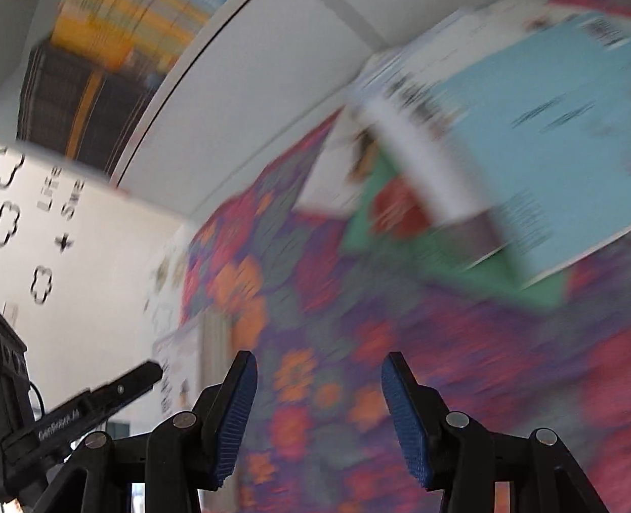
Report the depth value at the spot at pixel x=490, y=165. 16.9cm
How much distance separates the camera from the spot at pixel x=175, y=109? 38.5cm
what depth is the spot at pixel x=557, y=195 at 13.5cm
